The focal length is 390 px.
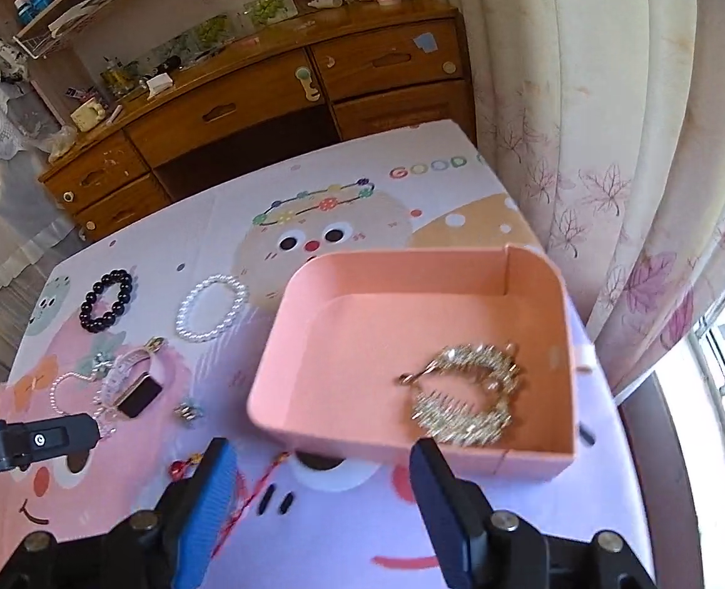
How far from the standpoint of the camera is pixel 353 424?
0.230 metres

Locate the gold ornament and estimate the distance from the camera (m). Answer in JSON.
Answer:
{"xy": [470, 396], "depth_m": 0.218}

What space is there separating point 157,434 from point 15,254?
3.713ft

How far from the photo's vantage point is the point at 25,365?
0.369 meters

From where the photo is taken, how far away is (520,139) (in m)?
0.691

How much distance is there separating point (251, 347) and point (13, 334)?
1.509 m

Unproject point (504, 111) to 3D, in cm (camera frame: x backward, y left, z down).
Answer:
(-71.1, -30.6, -39.4)

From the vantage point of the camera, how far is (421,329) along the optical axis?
26.1 cm

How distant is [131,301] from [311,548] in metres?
0.328

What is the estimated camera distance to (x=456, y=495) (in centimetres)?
7.4

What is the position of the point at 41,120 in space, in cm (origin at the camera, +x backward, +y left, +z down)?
(-84.0, 102.5, -63.9)

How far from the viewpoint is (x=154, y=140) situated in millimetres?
816

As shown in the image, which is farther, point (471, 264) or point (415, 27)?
point (415, 27)

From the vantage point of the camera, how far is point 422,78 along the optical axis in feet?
2.610

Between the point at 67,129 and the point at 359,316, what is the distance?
109.7cm

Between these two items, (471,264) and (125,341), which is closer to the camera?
(471,264)

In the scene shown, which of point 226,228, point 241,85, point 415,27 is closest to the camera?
point 226,228

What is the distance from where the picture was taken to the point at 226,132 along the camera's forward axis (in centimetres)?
84.7
